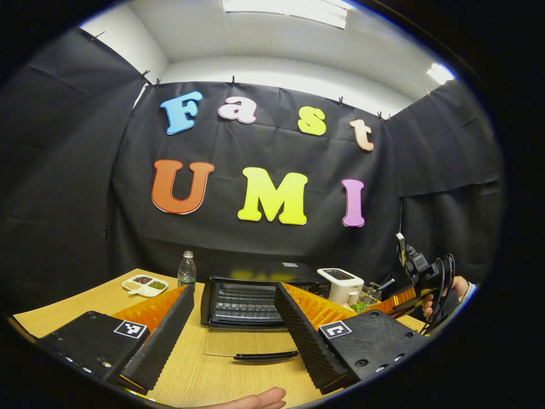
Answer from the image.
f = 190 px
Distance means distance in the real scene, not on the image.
As the crow flies, pixel (89, 159) to pixel (232, 342) is 103.3 cm.
Straight-line distance, pixel (256, 211) to pixel (323, 284): 55.1 cm.
The estimated depth of pixel (348, 269) from the camera is 97.0 cm.
In this image, the depth of pixel (232, 342) is roughly 32.8 cm.
Of pixel (283, 118) and pixel (323, 284), the camera is farther from pixel (283, 118).
